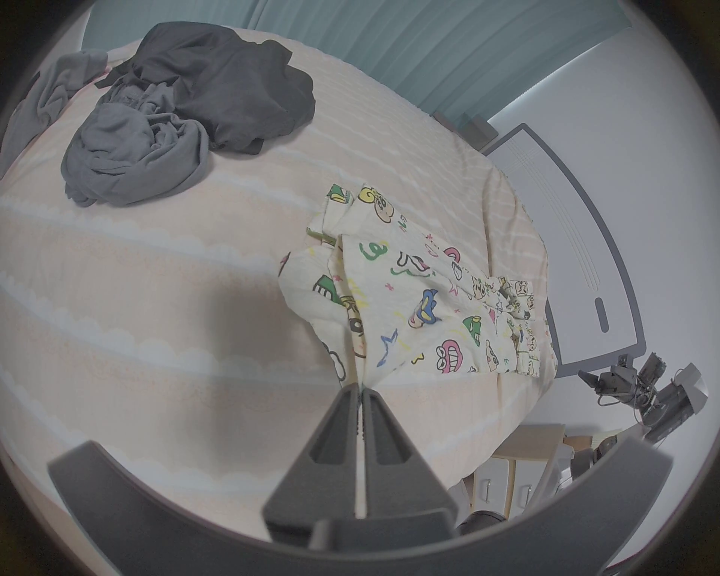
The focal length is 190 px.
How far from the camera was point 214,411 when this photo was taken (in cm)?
9.0

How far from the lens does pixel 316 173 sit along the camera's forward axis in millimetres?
205

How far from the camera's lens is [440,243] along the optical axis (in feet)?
0.828

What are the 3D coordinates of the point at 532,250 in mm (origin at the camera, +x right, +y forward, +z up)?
(626, 553, 136)

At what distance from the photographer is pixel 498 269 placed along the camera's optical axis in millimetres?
414

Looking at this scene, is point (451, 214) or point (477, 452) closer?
point (477, 452)

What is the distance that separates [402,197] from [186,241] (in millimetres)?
281

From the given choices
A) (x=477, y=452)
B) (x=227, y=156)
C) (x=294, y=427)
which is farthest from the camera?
(x=477, y=452)

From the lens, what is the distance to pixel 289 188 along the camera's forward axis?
178mm

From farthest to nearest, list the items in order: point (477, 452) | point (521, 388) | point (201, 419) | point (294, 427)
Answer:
1. point (521, 388)
2. point (477, 452)
3. point (294, 427)
4. point (201, 419)

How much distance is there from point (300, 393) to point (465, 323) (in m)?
0.212

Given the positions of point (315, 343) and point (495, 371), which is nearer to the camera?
point (315, 343)

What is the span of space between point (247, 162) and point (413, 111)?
942 millimetres

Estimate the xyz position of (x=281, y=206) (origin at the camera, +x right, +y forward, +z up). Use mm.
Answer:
(-72, 166, 75)

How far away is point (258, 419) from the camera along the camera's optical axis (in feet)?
0.336

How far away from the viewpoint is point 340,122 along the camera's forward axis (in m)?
0.284

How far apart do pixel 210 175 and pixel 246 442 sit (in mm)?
217

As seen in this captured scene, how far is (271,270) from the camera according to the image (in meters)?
0.143

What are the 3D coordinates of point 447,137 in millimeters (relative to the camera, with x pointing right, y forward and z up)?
(452, 785, 767)

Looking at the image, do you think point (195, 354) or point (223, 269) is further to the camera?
point (223, 269)

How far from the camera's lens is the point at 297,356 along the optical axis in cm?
13.2

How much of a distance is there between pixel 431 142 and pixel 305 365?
77.0 cm

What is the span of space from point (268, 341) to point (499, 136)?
1.764m
